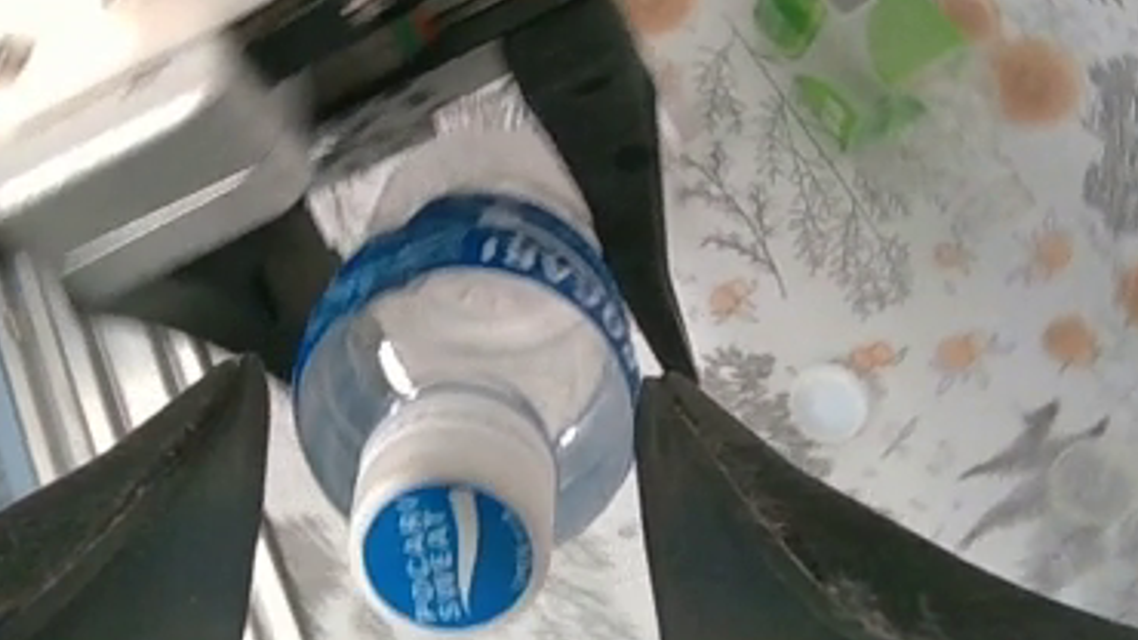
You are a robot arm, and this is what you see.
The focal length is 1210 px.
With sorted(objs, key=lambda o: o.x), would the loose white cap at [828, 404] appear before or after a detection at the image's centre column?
after
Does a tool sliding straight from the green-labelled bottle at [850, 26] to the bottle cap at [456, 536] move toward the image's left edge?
yes
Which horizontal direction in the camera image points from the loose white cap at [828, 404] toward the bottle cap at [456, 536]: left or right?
left
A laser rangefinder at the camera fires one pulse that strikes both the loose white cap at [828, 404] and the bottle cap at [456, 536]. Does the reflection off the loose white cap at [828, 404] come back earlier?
no
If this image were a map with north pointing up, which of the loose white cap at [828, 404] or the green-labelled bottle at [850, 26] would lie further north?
the green-labelled bottle
